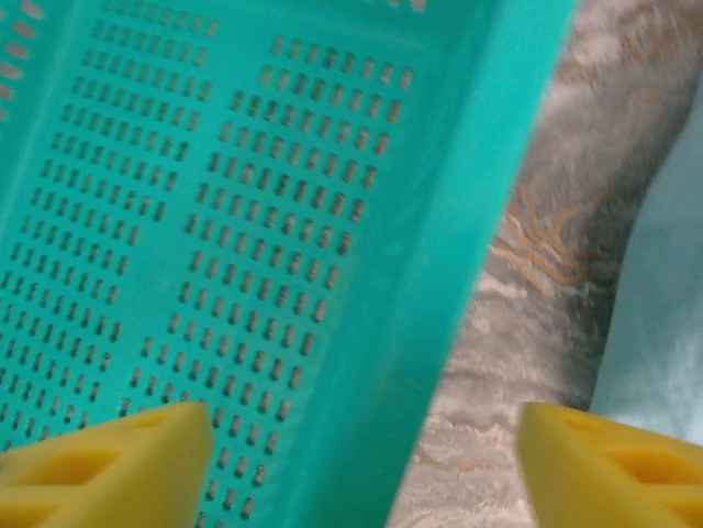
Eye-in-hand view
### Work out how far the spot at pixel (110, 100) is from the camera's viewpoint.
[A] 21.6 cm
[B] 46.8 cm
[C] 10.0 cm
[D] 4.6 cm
A

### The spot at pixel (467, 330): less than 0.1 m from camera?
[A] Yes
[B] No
B

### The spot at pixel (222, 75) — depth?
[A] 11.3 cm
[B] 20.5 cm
B

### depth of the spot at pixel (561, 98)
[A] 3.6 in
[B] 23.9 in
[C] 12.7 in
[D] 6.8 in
D

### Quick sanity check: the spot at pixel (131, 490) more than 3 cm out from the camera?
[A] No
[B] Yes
B

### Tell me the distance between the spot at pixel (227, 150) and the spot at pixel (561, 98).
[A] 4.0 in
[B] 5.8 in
B

